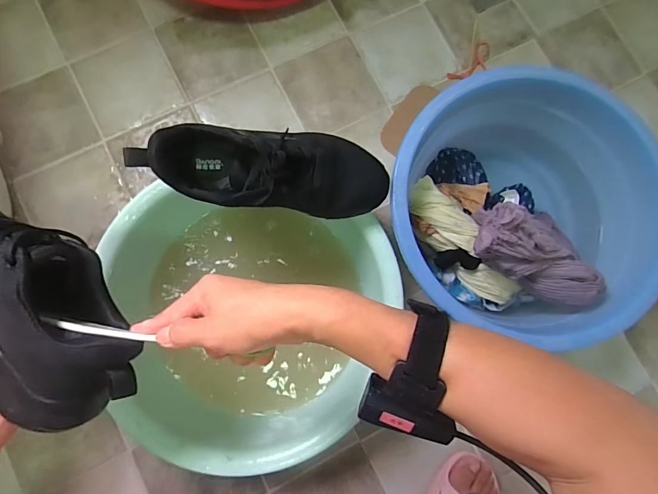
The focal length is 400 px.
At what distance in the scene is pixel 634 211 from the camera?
0.531 meters

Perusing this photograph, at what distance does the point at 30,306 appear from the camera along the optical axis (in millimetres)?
315

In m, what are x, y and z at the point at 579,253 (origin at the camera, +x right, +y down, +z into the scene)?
(0.386, 0.010, 0.597)

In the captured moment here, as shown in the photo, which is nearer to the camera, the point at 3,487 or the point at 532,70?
the point at 532,70

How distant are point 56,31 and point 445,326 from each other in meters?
0.801

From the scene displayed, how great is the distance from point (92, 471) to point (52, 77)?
62.3 cm

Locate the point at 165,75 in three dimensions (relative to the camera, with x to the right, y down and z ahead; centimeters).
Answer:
(-27.7, -29.3, 68.7)

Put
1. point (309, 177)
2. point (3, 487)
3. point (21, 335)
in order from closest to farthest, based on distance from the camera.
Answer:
point (21, 335)
point (309, 177)
point (3, 487)

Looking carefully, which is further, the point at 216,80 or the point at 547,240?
the point at 216,80

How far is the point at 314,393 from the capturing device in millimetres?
562

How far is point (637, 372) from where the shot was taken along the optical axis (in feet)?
2.072

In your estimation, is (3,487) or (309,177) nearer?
(309,177)

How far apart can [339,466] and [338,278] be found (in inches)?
11.12

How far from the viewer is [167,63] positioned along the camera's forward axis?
27.05 inches

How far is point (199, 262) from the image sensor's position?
597 millimetres

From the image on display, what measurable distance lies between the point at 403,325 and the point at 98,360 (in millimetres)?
241

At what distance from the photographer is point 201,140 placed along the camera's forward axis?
1.620 ft

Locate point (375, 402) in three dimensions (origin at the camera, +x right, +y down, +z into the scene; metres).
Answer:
(0.035, 0.115, 0.293)

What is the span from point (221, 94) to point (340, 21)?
24.9 centimetres

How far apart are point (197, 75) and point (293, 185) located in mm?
379

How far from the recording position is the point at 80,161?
0.668 meters

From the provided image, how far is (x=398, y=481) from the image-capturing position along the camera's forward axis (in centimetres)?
59.3

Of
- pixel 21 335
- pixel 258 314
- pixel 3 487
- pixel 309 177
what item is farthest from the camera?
pixel 3 487
